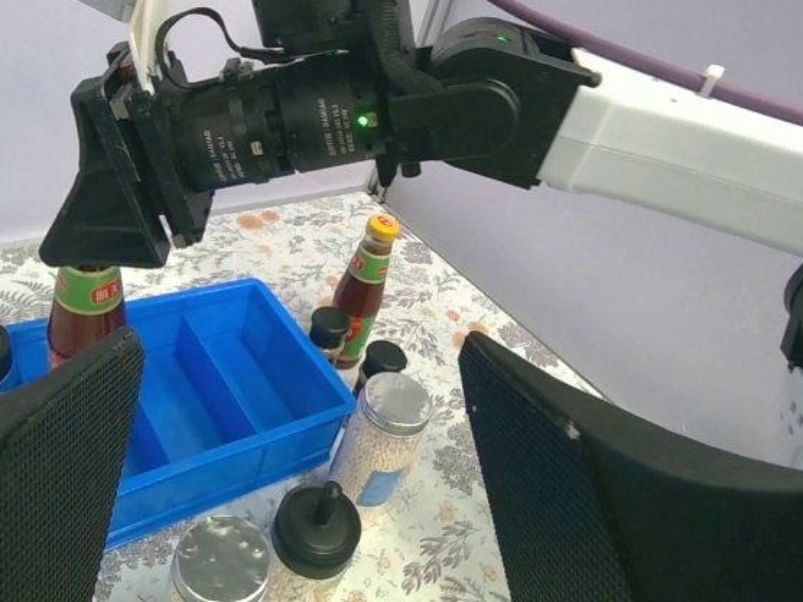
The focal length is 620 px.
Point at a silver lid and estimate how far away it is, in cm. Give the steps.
Position in the image: (221, 559)
Endpoints: (174, 559), (269, 559)
Span in pixels = 269 - 174 = 95 px
Physical span: about 5.5 cm
Depth = focal length * physical span / span in pixels = 620 * 5.5 / 95 = 35.9 cm
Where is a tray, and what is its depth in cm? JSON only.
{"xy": [272, 403], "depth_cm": 65.4}
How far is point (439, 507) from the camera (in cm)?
60.3
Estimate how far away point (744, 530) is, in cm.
5.3
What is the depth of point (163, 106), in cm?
30.8
